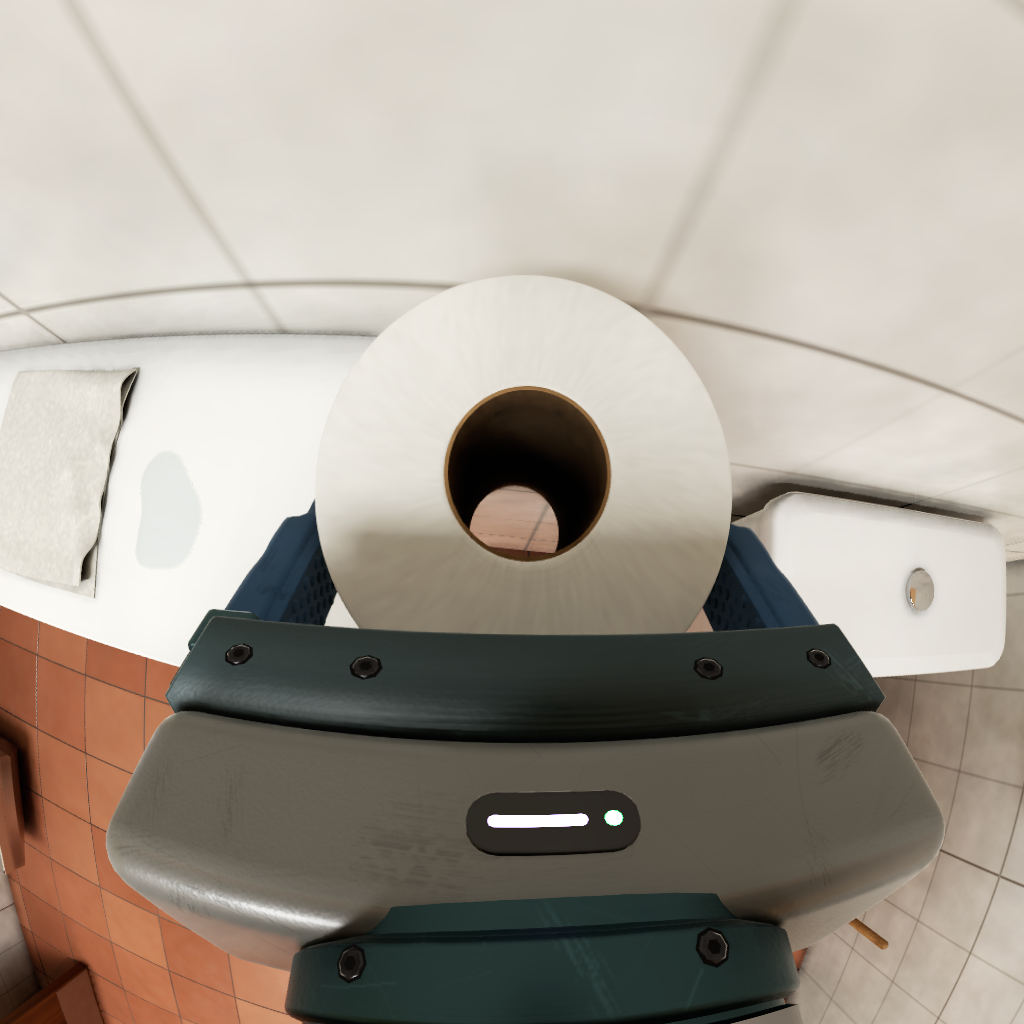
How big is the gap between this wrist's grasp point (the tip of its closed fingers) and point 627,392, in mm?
56

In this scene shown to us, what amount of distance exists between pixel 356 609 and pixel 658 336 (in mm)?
101

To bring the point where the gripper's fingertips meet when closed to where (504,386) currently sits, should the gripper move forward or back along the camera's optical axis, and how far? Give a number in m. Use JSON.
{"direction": "back", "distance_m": 0.042}

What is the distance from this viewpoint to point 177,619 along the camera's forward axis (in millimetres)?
238

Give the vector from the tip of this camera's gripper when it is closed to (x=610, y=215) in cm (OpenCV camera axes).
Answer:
(3.4, -10.6, 0.1)

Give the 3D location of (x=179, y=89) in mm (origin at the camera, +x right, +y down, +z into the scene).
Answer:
(-107, -136, 100)

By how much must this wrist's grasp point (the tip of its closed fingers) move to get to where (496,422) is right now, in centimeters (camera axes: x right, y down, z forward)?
(-0.6, -2.2, -2.5)

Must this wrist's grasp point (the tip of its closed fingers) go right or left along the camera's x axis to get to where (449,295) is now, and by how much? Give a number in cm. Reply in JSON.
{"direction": "left", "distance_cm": 1.9}

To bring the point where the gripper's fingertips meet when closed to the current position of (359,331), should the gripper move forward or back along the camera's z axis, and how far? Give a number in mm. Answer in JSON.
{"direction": "forward", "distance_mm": 105}

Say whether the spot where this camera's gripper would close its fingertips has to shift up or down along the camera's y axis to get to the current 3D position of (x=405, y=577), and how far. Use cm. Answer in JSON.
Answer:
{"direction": "down", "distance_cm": 1.7}

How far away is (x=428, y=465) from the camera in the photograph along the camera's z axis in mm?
117

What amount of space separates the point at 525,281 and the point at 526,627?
89 mm

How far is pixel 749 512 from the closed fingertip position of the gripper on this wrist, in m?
0.52

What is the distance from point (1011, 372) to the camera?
0.18m

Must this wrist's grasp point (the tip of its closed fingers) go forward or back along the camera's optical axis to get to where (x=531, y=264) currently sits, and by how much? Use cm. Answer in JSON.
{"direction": "forward", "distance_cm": 3.7}

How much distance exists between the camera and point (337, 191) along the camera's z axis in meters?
0.16

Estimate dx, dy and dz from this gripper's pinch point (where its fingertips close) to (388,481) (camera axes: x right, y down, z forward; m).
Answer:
(-0.031, -0.004, -0.048)

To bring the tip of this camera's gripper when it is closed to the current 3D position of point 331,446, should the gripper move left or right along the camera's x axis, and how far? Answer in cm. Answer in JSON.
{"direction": "left", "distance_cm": 4.6}

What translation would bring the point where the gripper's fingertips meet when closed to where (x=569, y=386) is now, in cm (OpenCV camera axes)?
(1.2, -2.8, -4.2)

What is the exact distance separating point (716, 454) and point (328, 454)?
3.73 inches
